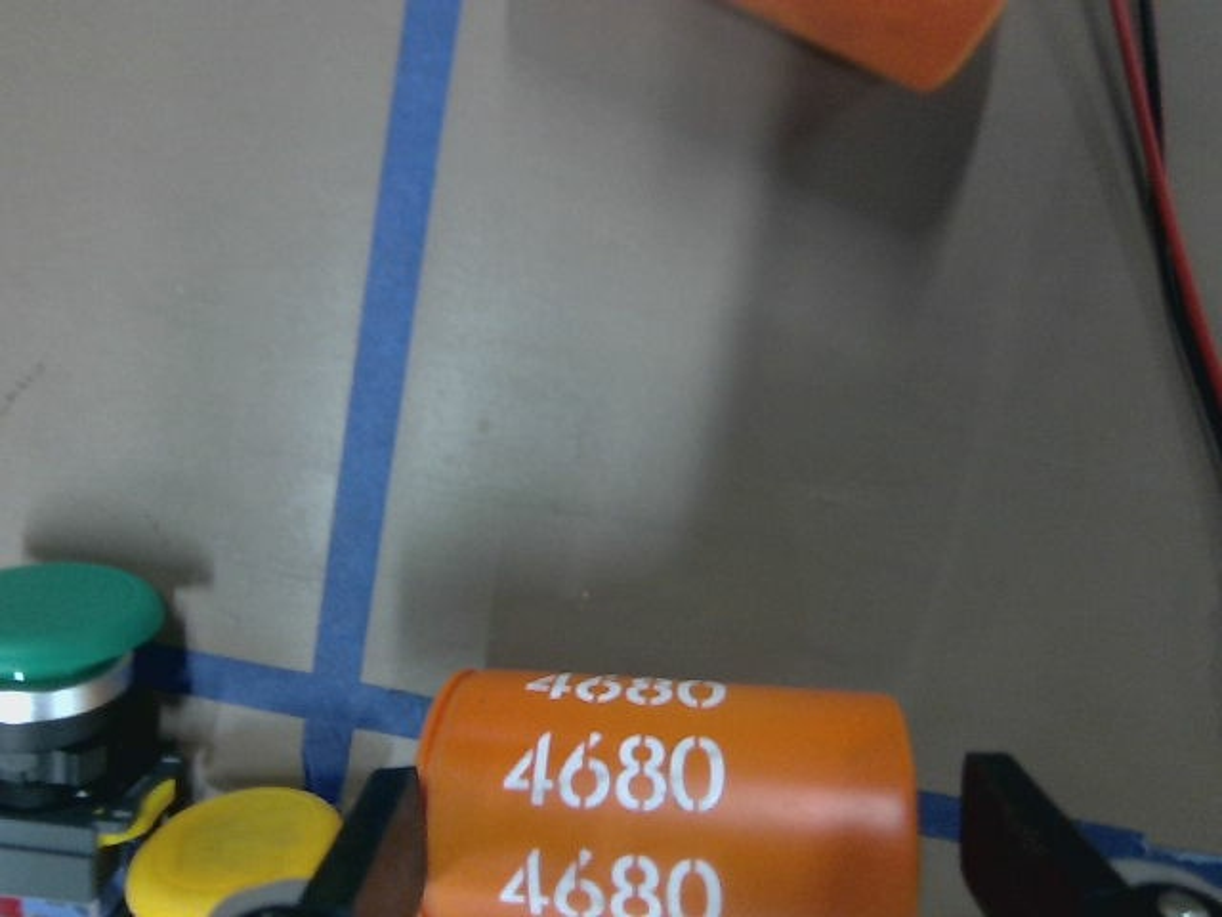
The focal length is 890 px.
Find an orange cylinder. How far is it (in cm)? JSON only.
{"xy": [587, 793], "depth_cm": 13.8}
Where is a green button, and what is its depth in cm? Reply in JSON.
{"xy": [69, 616], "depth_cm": 15.6}
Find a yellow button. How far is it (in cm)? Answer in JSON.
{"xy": [249, 839], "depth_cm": 16.7}
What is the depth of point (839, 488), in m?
0.179
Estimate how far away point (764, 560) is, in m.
0.181
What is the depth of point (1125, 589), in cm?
18.3
